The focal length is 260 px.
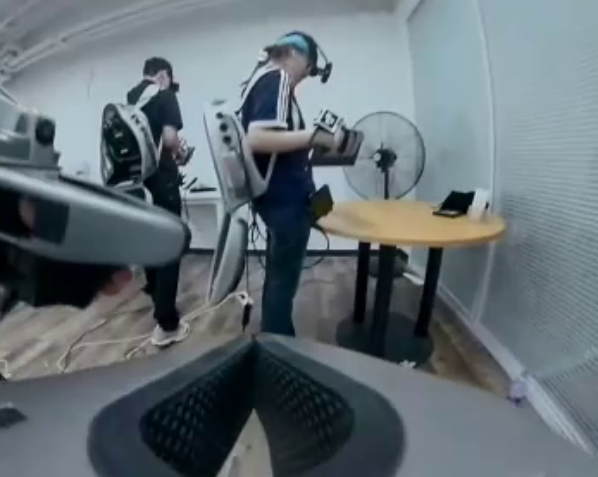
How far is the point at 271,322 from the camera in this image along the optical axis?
45.07 inches

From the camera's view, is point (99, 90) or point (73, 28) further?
point (99, 90)

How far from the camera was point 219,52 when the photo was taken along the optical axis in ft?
7.613

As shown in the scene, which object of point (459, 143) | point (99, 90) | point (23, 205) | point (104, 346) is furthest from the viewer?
point (99, 90)

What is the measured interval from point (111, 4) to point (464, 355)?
471.2 cm

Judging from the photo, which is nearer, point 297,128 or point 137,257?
point 137,257

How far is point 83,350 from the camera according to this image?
117.2 cm

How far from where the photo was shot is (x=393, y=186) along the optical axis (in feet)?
7.785

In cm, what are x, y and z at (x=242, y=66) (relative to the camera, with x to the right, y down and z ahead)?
(-56.2, -182.9, 235.9)

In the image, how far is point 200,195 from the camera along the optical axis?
2469 mm

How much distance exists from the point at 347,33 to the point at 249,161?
2.338m

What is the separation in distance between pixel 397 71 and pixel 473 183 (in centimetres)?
147.5

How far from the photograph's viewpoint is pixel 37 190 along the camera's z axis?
8.2 centimetres

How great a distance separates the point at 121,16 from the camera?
175.9cm

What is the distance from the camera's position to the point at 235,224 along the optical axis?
3.286 ft

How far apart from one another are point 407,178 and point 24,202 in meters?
2.589

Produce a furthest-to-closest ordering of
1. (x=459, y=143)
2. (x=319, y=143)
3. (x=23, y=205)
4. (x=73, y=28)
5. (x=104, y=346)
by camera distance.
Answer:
(x=73, y=28) > (x=459, y=143) > (x=104, y=346) > (x=319, y=143) > (x=23, y=205)

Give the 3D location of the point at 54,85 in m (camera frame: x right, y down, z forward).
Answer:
(-3.533, -2.200, 2.387)

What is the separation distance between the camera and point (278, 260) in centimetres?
104.7

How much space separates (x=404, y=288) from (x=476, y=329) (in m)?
0.714

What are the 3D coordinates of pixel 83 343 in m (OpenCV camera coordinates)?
(-1.276, 0.688, 1.226)

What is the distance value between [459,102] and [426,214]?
2.972 feet

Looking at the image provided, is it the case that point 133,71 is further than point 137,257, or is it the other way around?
point 133,71
